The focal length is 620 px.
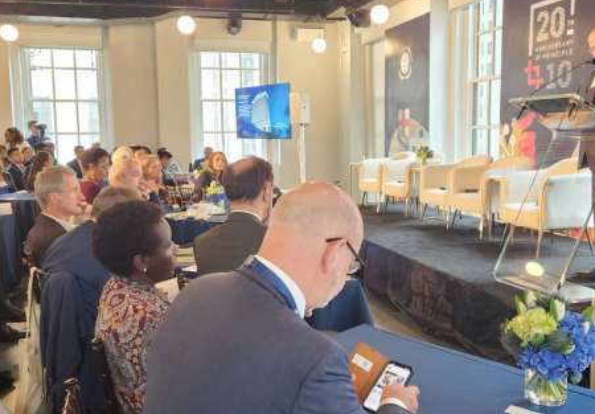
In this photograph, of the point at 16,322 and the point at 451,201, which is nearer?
the point at 16,322

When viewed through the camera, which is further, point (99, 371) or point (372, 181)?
point (372, 181)

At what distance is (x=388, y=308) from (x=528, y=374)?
12.8 ft

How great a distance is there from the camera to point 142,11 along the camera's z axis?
1177 centimetres

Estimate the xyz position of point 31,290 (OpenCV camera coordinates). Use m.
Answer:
(-1.14, 0.36, 2.66)

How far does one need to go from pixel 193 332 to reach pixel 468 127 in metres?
7.85

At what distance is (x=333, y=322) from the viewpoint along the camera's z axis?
9.69 feet

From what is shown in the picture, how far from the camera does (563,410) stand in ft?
4.84

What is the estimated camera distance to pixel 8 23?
466 inches

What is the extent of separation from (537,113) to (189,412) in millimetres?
2732

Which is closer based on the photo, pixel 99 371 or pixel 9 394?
pixel 99 371

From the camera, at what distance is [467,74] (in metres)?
8.36

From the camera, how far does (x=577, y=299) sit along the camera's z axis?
10.5 ft

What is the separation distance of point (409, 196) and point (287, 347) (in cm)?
693

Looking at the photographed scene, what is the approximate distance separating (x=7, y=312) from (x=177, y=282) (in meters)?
2.50

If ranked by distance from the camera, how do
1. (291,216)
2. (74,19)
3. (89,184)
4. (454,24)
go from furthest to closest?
(74,19), (454,24), (89,184), (291,216)

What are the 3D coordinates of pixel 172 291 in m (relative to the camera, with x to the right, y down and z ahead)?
(-0.51, 0.35, 2.56)

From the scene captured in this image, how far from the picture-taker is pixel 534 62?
6431mm

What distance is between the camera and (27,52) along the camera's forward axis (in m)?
12.2

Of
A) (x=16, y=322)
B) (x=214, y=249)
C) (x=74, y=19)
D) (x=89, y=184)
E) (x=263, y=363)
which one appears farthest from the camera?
(x=74, y=19)

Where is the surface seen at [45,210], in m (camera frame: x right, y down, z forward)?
(-1.40, 0.02, 3.45)

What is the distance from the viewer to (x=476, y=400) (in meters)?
1.54

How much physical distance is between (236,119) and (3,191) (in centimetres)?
560
